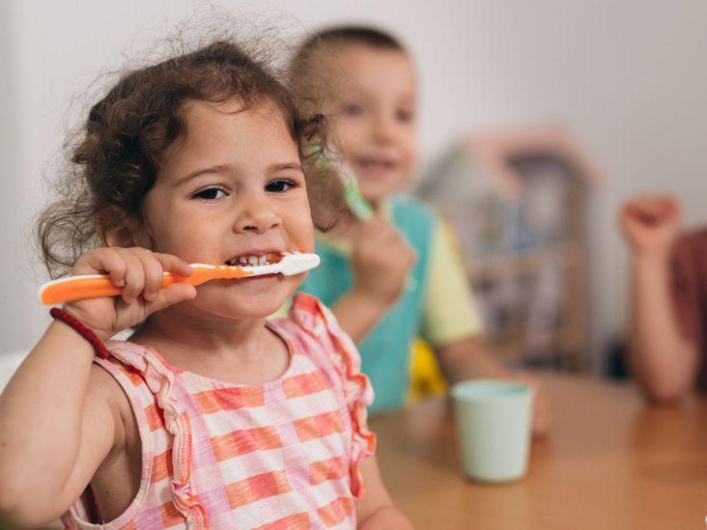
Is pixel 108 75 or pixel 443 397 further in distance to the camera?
pixel 443 397

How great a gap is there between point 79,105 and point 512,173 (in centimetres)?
210

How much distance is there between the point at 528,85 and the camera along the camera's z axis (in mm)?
2964

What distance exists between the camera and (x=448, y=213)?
2.51 m

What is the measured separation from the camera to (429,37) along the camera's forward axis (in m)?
2.59

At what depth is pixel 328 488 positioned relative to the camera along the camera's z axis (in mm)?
745

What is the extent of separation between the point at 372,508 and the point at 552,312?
2185mm

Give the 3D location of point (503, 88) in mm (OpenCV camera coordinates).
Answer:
(456, -536, 2869)

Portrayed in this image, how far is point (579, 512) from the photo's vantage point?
86cm

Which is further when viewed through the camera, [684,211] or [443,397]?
[684,211]

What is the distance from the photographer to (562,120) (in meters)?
3.10

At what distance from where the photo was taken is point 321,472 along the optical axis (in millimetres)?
740

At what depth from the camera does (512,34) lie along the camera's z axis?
2894 mm

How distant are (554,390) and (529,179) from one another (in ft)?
5.10

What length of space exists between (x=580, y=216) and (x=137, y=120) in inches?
95.6

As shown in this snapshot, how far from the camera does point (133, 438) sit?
0.66 metres

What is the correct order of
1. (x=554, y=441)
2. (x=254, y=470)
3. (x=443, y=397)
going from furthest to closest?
(x=443, y=397), (x=554, y=441), (x=254, y=470)

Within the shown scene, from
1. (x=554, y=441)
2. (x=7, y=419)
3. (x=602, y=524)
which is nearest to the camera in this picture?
(x=7, y=419)

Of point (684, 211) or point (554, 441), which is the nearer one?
point (554, 441)

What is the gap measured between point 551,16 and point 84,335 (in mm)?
2675

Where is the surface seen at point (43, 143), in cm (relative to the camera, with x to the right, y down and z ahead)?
(-63, -25, 193)

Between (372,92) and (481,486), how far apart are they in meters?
0.62

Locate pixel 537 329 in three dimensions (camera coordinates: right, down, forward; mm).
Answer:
(556, 196, 2856)
